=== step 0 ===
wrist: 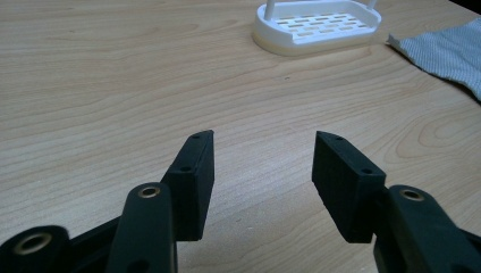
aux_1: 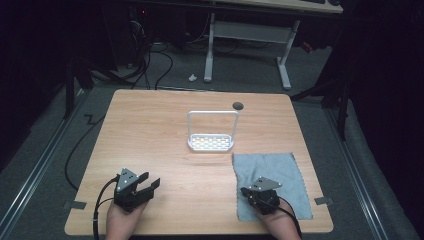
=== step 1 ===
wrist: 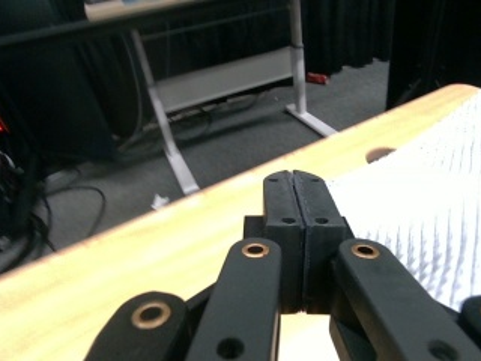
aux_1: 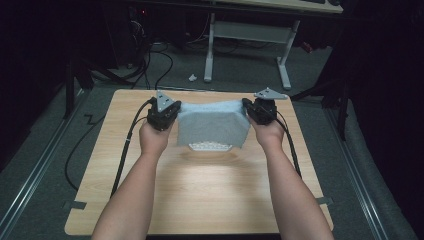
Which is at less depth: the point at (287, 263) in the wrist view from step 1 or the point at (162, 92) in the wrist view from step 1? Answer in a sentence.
That's the point at (287, 263) in the wrist view from step 1.

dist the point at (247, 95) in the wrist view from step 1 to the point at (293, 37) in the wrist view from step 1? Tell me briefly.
~23.6 inches

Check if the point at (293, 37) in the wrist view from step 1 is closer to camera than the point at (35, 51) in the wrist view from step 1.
no

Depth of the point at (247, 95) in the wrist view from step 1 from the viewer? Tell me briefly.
Approximately 82.7 inches.

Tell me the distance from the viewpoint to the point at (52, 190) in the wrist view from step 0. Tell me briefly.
5.3 inches, roughly.

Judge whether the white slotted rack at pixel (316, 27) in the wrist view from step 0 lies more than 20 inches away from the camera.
no

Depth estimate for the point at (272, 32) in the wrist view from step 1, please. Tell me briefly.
Roughly 74.7 inches.

